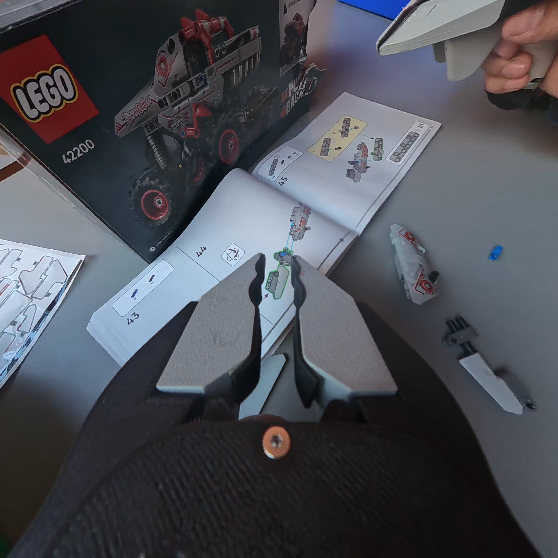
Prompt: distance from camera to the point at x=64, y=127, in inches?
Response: The point at x=64, y=127 sits about 4.4 inches away.

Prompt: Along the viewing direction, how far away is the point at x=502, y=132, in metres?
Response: Looks like 0.261 metres.

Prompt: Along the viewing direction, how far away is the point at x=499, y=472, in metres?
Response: 0.136 metres or so.

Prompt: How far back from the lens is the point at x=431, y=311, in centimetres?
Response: I'd say 17.9 centimetres.

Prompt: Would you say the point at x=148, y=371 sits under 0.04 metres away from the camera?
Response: no

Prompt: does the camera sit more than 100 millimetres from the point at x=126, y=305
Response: yes

